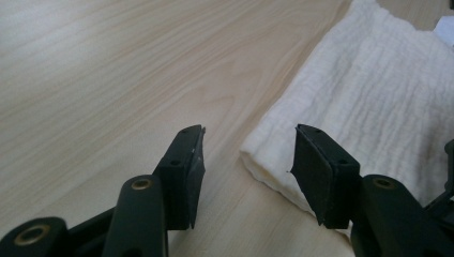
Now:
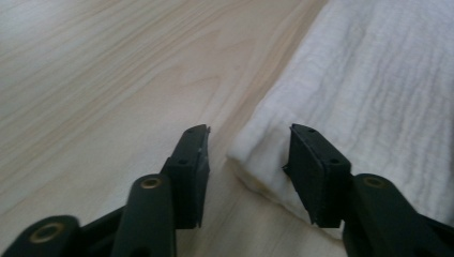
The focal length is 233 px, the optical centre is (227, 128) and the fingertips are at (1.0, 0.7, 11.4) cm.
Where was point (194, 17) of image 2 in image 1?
[215, 50]
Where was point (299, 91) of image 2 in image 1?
[296, 106]
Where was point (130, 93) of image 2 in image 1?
[165, 106]
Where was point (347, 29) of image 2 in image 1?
[336, 61]
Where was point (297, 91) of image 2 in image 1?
[294, 106]
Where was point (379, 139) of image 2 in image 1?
[360, 147]
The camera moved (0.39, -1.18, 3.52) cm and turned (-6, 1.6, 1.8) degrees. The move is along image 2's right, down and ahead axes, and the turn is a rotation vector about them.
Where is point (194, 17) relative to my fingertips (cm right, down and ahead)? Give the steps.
Same point in image 1: (215, 50)
Lens distortion: small
Corrected for the turn = (215, 50) rotated by (6, -1.6, -1.8) degrees = (205, 22)
Shift in x = 205 - 194 = 11 px
Pixels from centre = 205 - 227 = -22 px
Depth = (focal length * move right - pixels from centre * move ahead) / shift = (233 * 0.39 - (-22) * 3.52) / 11 = (90.87 - (-77.44)) / 11 = 168.31 / 11 = 15.3 cm
Right of the camera = (x - centre x) * depth / focal length = (194 - 227) * 15.3 / 233 = -2.2 cm
Down from the camera = (y - centre y) * depth / focal length = (17 - 128) * 15.3 / 233 = -7.3 cm
From the fingertips = (right, down, depth) - fingertips = (-2.2, -7.3, 15.3) - (1.0, 0.7, 11.4) = (-3.2, -8.0, 3.9) cm
Between the fingers? no
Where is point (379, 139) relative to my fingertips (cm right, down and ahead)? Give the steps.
Same point in image 1: (360, 147)
Lens distortion: small
Corrected for the turn = (360, 147) rotated by (6, -1.6, -1.8) degrees = (351, 118)
Shift in x = 351 - 379 = -28 px
Pixels from centre = 351 - 227 = 124 px
Depth = (focal length * move right - pixels from centre * move ahead) / shift = (233 * 0.39 - 124 * 3.52) / (-28) = (90.87 - 436.48) / (-28) = -345.61 / (-28) = 12.3 cm
Right of the camera = (x - centre x) * depth / focal length = (379 - 227) * 12.3 / 233 = 8.0 cm
Down from the camera = (y - centre y) * depth / focal length = (139 - 128) * 12.3 / 233 = 0.6 cm
From the fingertips = (right, down, depth) - fingertips = (8.0, 0.6, 12.3) - (1.0, 0.7, 11.4) = (7.0, -0.1, 0.9) cm
Between the fingers? no
